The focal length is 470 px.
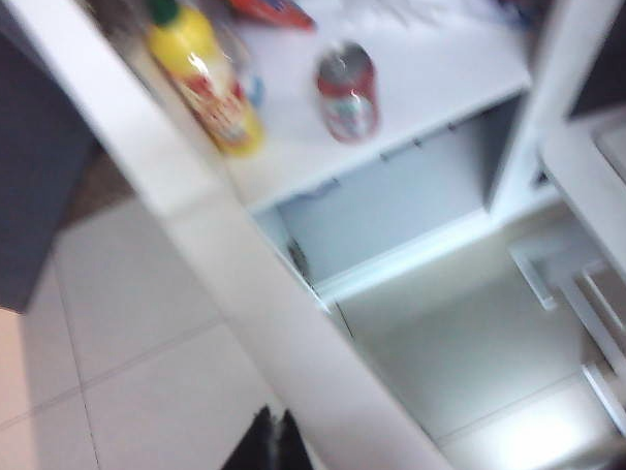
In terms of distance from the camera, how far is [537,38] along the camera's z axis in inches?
24.47

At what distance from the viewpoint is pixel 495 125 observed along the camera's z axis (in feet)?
3.452

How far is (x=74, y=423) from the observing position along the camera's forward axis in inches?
42.11

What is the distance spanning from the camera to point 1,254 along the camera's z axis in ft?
3.677

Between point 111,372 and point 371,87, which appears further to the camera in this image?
point 111,372

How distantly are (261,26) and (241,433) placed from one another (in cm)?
78.3

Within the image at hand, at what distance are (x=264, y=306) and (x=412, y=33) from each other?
651mm

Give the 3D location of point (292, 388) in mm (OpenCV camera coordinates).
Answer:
(-4, 34, 103)

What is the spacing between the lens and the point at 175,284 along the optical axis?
1156mm

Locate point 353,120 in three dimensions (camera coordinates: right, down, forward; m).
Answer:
(0.048, -0.136, 0.557)

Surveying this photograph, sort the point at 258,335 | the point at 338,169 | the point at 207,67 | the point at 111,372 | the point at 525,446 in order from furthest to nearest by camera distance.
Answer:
1. the point at 111,372
2. the point at 525,446
3. the point at 338,169
4. the point at 207,67
5. the point at 258,335

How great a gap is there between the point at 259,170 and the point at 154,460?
0.730m

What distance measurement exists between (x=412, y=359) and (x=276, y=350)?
0.930 meters

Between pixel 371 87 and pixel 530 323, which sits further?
pixel 530 323

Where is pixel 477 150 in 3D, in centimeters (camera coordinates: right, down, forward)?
(36.5, -18.8, 104.1)

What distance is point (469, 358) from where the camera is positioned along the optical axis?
95.6 centimetres

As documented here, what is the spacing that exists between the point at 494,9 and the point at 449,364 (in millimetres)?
656

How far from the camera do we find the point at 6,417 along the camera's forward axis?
1.110 metres

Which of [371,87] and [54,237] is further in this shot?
[54,237]

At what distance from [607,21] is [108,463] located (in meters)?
1.169

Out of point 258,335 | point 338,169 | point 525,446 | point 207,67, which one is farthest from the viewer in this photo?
point 525,446

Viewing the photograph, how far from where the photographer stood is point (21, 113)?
3.637 feet

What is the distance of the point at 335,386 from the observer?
0.103 m
